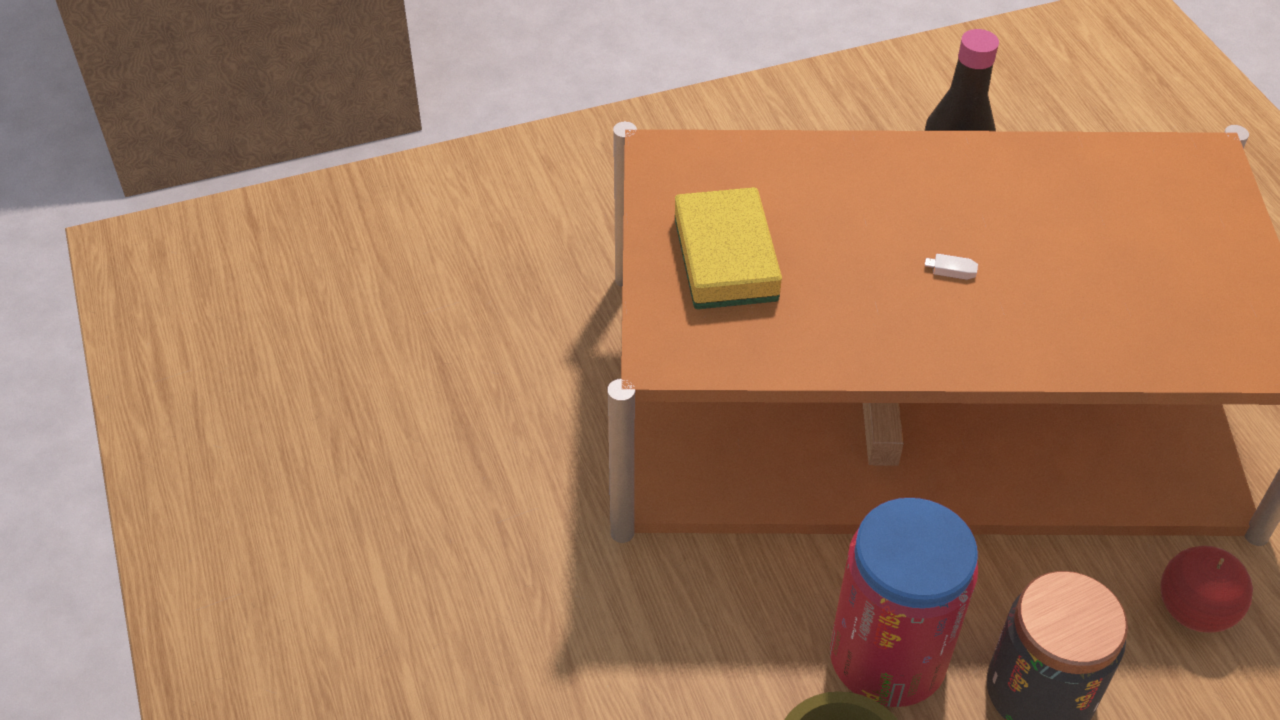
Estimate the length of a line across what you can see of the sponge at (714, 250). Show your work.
Real span ≈ 6.7 cm
Edges: (683, 257), (770, 238)
Span in pixels = √((770 − 683)² + (257 − 238)²) = 89 px
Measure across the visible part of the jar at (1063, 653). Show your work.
Real span ≈ 7.6 cm
Edges: (1002, 631), (1114, 672)
Span in pixels = √((1114 − 1002)² + (672 − 631)²) = 119 px
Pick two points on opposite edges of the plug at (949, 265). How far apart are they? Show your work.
Real span ≈ 3.8 cm
Edges: (925, 262), (976, 270)
Span in pixels = √((976 − 925)² + (270 − 262)²) = 52 px
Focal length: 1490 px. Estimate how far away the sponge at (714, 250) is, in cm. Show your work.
Depth = focal length × real span ÷ span in pixels = 1490 × 6.7 ÷ 89 = 112.2 cm
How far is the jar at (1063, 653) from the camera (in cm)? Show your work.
Depth = focal length × real span ÷ span in pixels = 1490 × 7.6 ÷ 119 = 95.2 cm
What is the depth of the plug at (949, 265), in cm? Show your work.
Depth = focal length × real span ÷ span in pixels = 1490 × 3.8 ÷ 52 = 108.9 cm
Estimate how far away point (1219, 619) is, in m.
1.078
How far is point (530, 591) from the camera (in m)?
1.135
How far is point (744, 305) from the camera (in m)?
1.086
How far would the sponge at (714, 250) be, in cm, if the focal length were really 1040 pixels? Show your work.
Depth = focal length × real span ÷ span in pixels = 1040 × 6.7 ÷ 89 = 78.3 cm
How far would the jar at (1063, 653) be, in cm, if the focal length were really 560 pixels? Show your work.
Depth = focal length × real span ÷ span in pixels = 560 × 7.6 ÷ 119 = 35.8 cm
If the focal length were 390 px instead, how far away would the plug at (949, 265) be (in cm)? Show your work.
Depth = focal length × real span ÷ span in pixels = 390 × 3.8 ÷ 52 = 28.5 cm
